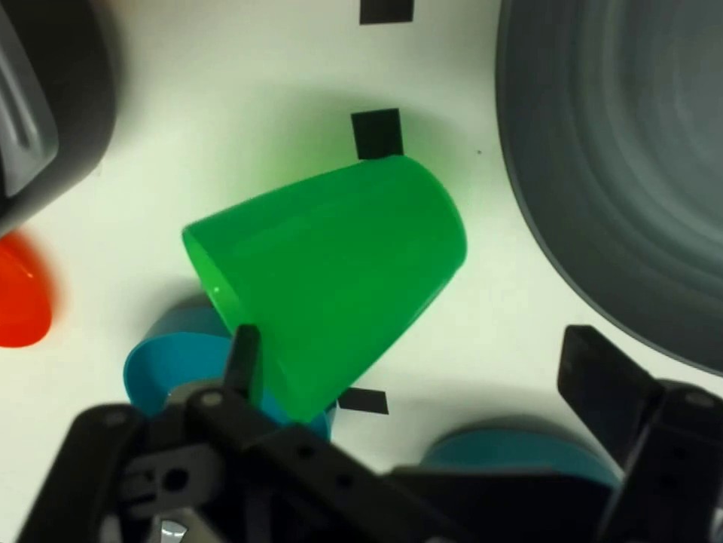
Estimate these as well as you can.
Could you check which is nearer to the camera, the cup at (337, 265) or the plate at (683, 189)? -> the cup
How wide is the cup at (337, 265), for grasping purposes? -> 63 millimeters
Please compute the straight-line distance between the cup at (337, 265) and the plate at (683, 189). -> 129 millimeters
